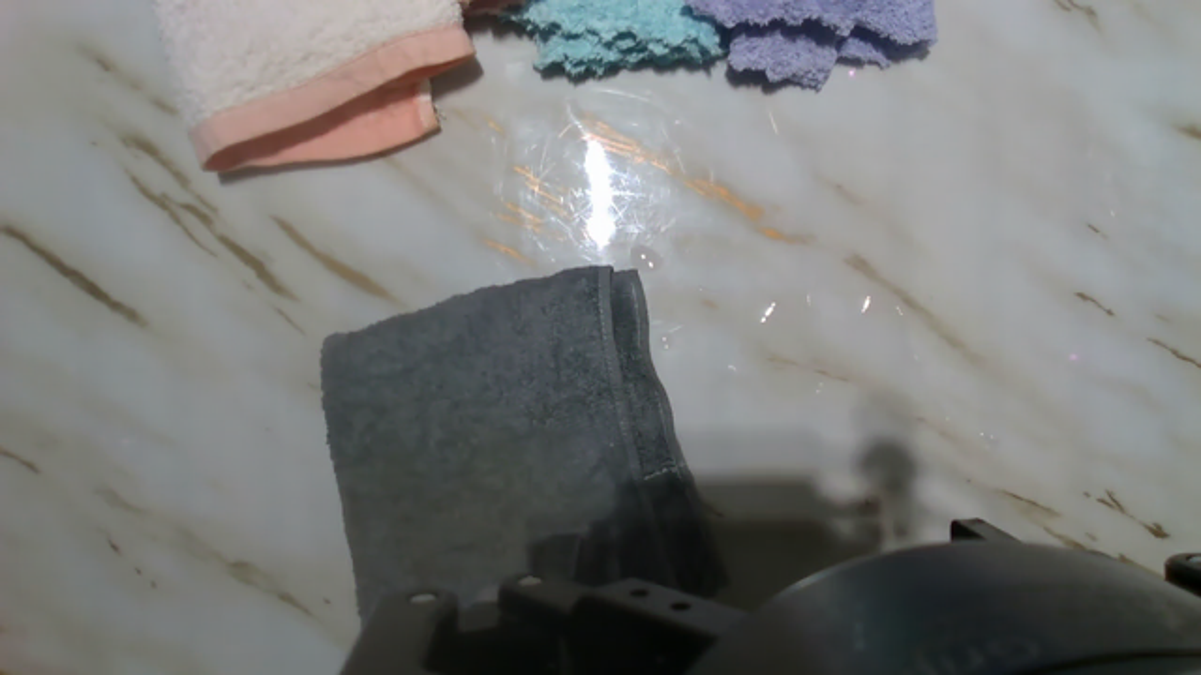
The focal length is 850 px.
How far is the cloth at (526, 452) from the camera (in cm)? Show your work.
Physical size ≈ 15.9 cm
Edges: (338, 487), (671, 426)
Size in the image = √((671 - 338)² + (487 - 426)²) = 339 px
Distance from the camera = focal length · physical size / size in the image = 850 · 15.9 / 339 = 39.9 cm
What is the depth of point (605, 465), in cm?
40.4
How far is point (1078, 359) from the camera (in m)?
0.429
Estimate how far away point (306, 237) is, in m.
0.429
